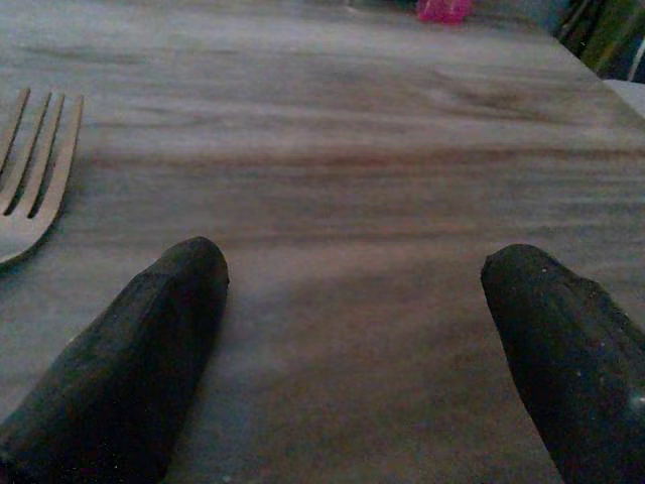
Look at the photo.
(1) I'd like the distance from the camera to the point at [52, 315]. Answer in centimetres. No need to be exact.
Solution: 9 cm
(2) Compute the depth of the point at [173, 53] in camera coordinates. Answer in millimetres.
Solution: 185 mm
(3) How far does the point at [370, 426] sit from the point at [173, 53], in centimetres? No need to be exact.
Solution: 18 cm
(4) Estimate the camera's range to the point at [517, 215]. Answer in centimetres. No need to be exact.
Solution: 15 cm
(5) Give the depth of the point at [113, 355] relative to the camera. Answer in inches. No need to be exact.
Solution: 2 in
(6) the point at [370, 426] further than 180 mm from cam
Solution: nope
